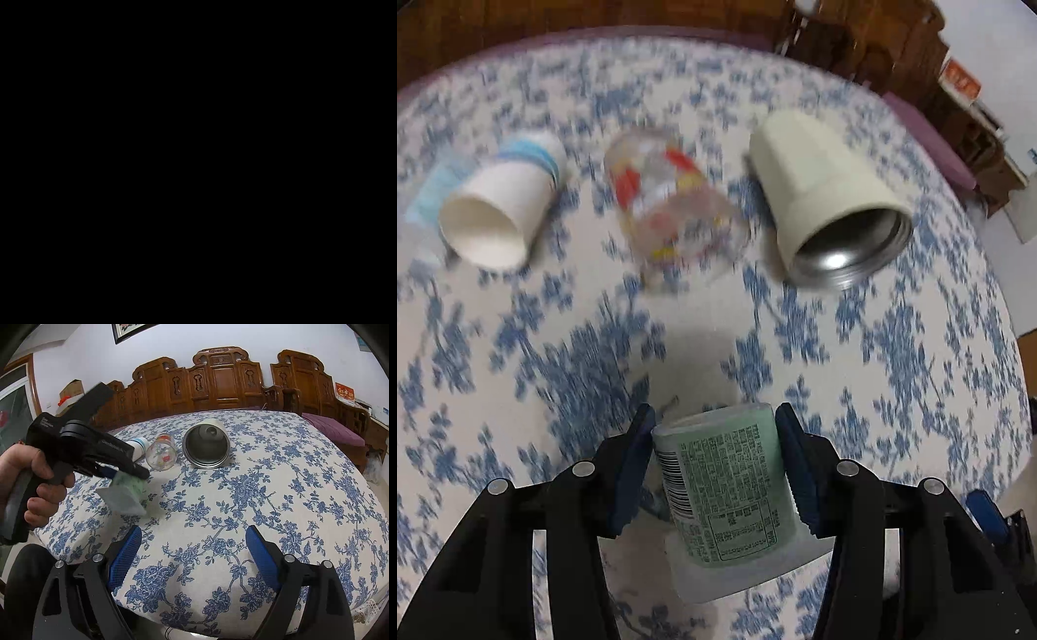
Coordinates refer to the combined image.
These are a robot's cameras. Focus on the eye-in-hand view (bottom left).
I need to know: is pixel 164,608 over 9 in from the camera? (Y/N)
N

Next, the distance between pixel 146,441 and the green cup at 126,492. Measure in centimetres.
~26.5 cm

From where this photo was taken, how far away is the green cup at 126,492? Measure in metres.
~0.184 m

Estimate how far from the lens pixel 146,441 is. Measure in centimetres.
~40.2 cm

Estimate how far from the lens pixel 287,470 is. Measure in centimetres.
~24.8 cm

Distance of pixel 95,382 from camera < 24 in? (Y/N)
N

